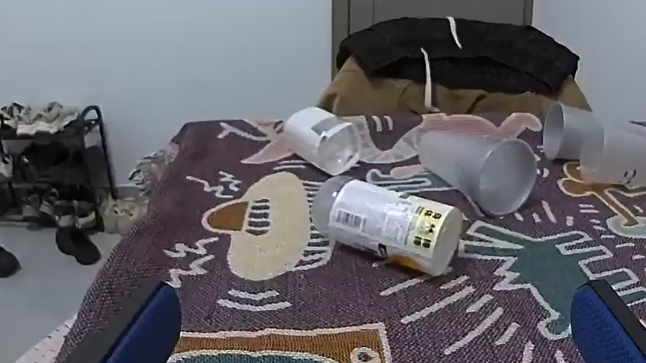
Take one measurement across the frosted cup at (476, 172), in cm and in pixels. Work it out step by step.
True span ≈ 7.2 cm
Edges: (473, 202), (480, 136)
Apparent span = sqrt((480 - 473)^2 + (202 - 136)^2) = 66 px
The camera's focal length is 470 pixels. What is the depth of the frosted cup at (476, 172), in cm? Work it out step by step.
Distance = focal length * true span / apparent span = 470 * 7.2 / 66 = 51.3 cm
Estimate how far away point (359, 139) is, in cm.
61.1
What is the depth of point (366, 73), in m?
0.90
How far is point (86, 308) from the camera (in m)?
0.28
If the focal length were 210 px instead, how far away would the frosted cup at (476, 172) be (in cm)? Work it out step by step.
Distance = focal length * true span / apparent span = 210 * 7.2 / 66 = 22.9 cm
